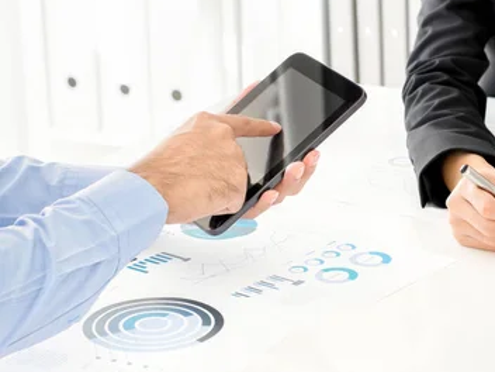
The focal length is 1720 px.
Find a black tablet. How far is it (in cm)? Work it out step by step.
Location: (297, 119)
Opposite edges: (208, 233), (329, 69)
Apparent size = sqrt((329 - 208)^2 + (233 - 69)^2) = 204 px
Actual size: about 18.2 cm
Distance from the camera = focal length * actual size / apparent size = 1720 * 18.2 / 204 = 153.5 cm
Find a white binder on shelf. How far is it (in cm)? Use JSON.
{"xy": [123, 44], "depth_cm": 280.3}
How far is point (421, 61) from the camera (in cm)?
183.8
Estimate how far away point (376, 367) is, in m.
1.284
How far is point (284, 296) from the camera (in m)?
1.390
